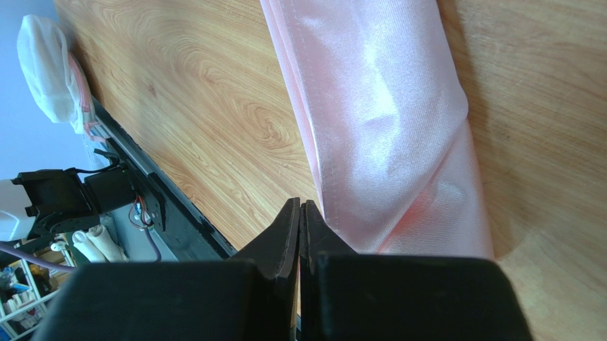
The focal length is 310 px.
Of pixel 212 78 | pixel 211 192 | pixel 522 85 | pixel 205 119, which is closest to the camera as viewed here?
pixel 522 85

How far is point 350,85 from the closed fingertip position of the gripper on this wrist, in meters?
0.06

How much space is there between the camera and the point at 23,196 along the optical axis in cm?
37.5

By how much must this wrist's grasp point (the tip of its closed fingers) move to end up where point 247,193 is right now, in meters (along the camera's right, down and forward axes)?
(-0.046, 0.004, 0.123)

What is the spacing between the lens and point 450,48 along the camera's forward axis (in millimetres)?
120

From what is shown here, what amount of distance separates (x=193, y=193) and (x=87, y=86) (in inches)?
11.68

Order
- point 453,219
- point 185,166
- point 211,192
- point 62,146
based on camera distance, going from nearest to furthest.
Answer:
point 453,219 < point 211,192 < point 185,166 < point 62,146

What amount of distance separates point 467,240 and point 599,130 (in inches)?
2.39

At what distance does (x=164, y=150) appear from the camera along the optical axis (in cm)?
38.0

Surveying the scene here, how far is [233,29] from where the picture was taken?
0.685ft

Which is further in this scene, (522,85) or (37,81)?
(37,81)

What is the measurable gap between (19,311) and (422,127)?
4.74 meters

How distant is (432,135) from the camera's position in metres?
0.12

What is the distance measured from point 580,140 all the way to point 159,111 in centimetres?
35.9

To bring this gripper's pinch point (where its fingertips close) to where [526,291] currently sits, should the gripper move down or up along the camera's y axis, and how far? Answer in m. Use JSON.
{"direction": "down", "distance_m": 0.036}

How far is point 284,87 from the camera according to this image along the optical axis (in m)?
0.19

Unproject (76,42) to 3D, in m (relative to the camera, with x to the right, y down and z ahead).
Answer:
(-0.360, -0.206, 0.488)

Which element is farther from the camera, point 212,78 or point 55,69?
point 55,69

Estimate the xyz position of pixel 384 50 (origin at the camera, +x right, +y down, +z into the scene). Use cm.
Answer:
(3.5, -4.9, 12.6)

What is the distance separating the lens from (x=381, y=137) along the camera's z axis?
13.4cm

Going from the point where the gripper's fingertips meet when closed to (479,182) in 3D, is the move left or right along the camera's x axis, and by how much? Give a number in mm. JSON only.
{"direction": "right", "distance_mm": 77}

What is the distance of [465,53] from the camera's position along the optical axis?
0.12m

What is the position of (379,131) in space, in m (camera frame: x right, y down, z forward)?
(0.035, -0.017, 0.134)

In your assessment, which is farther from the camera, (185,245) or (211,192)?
(185,245)

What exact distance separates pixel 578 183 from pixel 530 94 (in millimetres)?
35

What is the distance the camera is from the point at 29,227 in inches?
14.82

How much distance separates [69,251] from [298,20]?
3.472ft
